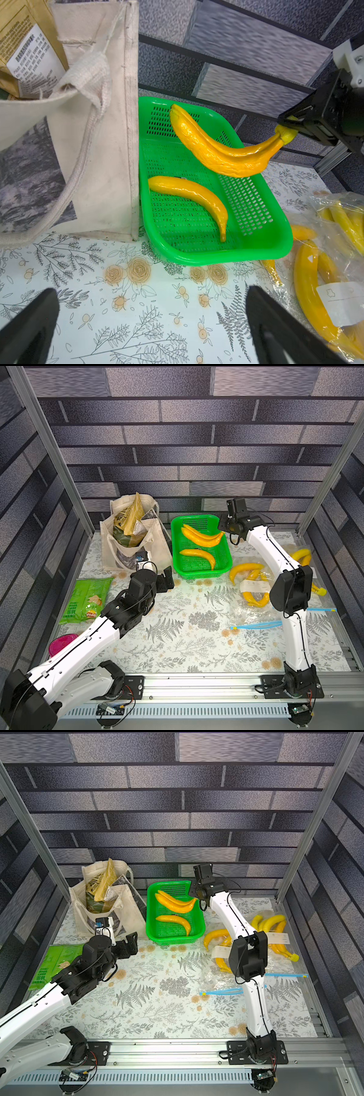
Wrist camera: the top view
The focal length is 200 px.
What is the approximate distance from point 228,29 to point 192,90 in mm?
132

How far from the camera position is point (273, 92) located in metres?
0.581

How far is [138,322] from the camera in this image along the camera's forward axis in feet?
0.939

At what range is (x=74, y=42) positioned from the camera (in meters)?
0.185

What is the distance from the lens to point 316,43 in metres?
0.516

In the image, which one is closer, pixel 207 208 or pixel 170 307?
pixel 170 307

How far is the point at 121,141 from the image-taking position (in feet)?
0.784

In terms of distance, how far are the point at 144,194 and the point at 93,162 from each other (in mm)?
93

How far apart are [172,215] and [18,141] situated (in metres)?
0.303

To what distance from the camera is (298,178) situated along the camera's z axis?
71.1 cm

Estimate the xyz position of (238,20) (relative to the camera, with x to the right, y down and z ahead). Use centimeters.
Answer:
(11.0, -30.7, 43.6)

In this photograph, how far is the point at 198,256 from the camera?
0.911 feet

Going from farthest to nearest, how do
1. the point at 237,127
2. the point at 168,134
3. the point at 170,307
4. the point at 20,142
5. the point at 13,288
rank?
the point at 237,127
the point at 168,134
the point at 170,307
the point at 13,288
the point at 20,142

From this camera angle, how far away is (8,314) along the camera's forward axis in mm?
226

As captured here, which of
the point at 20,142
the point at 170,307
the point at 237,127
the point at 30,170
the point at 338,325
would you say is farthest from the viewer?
the point at 237,127

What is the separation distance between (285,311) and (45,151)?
0.217 metres

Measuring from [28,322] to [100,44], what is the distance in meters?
0.162

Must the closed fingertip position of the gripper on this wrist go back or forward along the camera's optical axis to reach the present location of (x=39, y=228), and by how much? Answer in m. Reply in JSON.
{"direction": "forward", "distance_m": 0.107}

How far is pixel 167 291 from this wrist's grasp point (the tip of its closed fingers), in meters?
0.262

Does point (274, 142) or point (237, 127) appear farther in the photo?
point (237, 127)

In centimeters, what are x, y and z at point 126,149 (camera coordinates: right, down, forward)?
(-7.1, -3.8, 24.8)

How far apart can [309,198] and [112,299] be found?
0.595 metres

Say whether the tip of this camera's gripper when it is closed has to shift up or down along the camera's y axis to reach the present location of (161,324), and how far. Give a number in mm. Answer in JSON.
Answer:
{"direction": "down", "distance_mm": 145}

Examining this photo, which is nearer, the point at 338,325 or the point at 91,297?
the point at 91,297

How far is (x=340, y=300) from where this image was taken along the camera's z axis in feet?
1.174

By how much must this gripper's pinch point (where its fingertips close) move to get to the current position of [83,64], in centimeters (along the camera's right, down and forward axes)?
(-5.0, -12.3, 3.2)

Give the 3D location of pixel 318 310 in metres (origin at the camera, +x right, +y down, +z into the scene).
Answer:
(0.227, 0.205, 0.392)
